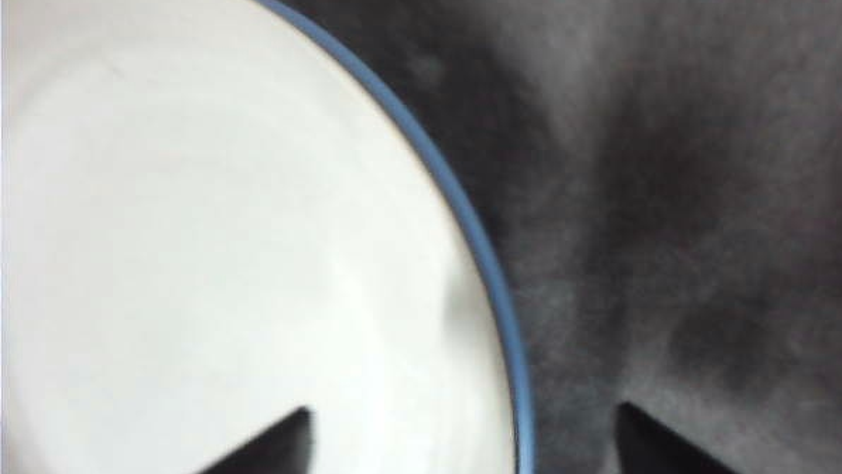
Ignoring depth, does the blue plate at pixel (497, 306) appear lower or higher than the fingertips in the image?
higher
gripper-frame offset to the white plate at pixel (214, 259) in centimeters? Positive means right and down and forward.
[-6.8, -1.3, 5.7]
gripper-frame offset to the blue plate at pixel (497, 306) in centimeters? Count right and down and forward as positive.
[0.6, -1.8, 1.5]
